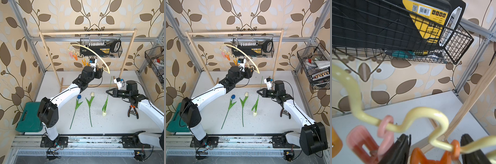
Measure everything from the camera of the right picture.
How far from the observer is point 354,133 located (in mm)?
102

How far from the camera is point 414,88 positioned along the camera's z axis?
54.6cm

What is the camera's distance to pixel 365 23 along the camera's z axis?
151 mm

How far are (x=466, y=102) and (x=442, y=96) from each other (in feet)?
1.17

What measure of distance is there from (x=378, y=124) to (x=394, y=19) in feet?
0.45

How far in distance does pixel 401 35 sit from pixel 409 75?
30.6 cm

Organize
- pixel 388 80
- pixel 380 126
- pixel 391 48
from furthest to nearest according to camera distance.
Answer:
pixel 388 80, pixel 391 48, pixel 380 126

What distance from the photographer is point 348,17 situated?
0.469 ft

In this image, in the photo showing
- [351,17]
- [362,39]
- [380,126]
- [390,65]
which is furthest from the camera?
[390,65]

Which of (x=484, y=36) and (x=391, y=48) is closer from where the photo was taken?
(x=391, y=48)

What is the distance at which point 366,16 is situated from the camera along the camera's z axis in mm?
146

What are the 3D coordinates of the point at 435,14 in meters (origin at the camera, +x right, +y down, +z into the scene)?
(0.037, -0.106, 0.163)

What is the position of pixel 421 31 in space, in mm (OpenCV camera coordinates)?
(15, -85, 181)

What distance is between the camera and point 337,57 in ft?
1.12

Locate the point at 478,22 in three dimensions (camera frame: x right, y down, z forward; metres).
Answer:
(0.315, -0.273, 0.429)

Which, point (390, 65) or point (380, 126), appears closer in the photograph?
point (380, 126)

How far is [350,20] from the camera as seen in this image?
14.5 centimetres

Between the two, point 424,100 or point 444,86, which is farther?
point 444,86

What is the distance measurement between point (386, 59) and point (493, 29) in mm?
571

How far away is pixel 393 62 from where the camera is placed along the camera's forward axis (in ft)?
1.34

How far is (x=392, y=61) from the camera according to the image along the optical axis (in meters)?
0.41

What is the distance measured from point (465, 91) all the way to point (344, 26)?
0.73 m

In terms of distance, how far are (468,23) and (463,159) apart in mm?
461
